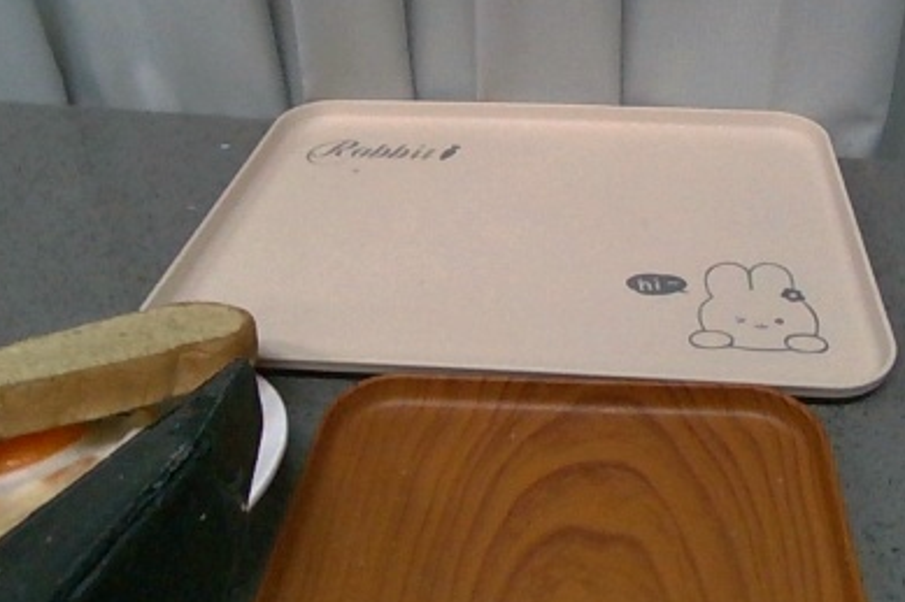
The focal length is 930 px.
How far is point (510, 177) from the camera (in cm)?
59.8
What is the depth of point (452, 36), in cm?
64.2
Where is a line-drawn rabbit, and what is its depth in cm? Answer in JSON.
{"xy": [752, 307], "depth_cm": 48.5}
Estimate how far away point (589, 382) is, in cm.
42.9
